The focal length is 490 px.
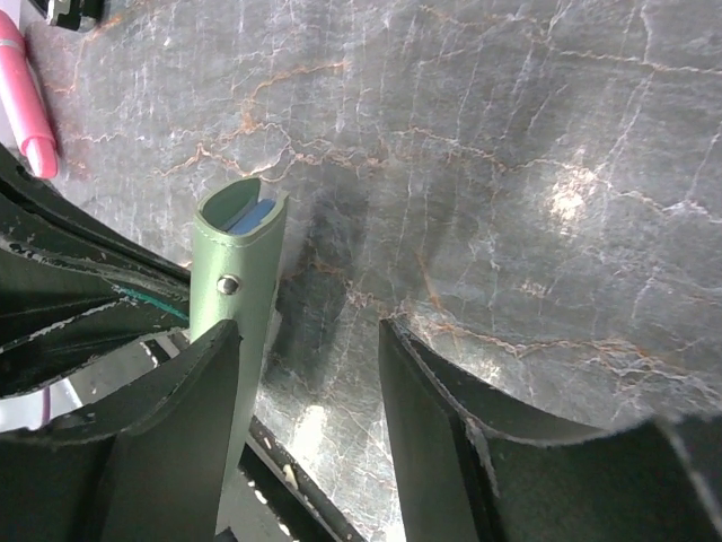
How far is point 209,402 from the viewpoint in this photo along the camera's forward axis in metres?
0.10

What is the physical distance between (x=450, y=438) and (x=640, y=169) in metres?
0.10

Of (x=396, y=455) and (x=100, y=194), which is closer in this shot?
(x=396, y=455)

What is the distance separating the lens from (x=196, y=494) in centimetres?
8.8

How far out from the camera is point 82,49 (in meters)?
0.39

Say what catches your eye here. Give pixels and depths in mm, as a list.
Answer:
- pink pen (17,90): 445 mm
- holder (234,283): 144 mm

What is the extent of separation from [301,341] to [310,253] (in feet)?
0.14

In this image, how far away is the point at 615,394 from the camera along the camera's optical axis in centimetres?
14.0

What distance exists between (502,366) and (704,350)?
52 mm

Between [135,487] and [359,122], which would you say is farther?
[359,122]

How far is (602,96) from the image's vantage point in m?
0.14

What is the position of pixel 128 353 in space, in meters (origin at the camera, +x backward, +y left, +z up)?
(-0.344, 0.173, -0.061)

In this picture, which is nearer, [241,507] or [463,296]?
[463,296]

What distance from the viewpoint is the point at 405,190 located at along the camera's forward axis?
182mm

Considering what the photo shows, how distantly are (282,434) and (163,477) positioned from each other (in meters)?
0.17

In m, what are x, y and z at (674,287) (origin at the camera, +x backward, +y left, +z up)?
(-0.130, -0.078, -0.004)

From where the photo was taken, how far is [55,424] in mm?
68

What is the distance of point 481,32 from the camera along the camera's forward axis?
0.16m
